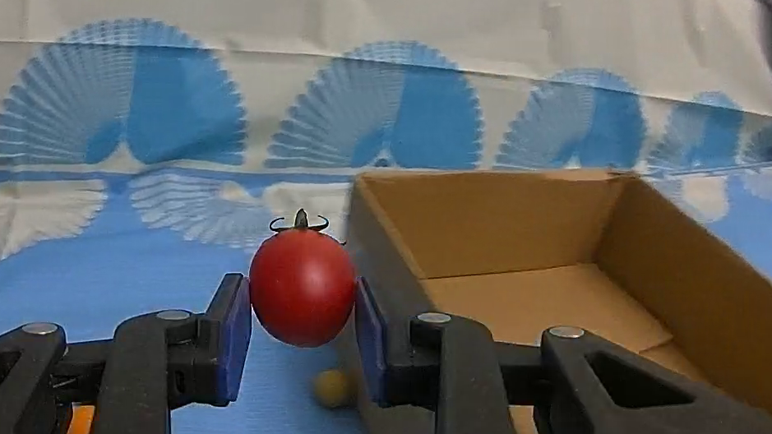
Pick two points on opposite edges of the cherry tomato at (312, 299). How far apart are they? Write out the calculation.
Actual size ≈ 2.9 cm
Opposite edges: (269, 239), (337, 334)
Size in the image = √((337 − 269)² + (334 − 239)²) = 117 px
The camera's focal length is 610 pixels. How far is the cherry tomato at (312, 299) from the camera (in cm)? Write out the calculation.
Depth = focal length × actual size / size in the image = 610 × 2.9 / 117 = 15.1 cm
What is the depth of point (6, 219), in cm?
56.0
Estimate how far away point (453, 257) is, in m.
0.505
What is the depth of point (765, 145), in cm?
92.7
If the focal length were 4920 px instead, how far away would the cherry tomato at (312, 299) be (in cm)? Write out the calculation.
Depth = focal length × actual size / size in the image = 4920 × 2.9 / 117 = 121.9 cm
